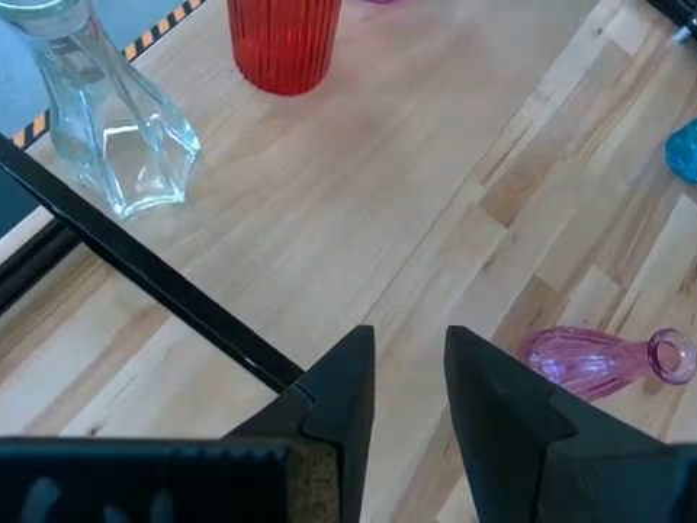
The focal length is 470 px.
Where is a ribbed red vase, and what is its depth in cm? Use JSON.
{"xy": [280, 28], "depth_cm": 23.9}
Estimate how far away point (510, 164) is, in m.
0.48
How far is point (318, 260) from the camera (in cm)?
26.1
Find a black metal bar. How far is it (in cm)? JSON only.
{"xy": [119, 249], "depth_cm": 21.4}
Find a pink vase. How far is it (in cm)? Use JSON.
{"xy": [584, 358], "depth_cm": 35.6}
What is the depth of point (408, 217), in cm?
27.9
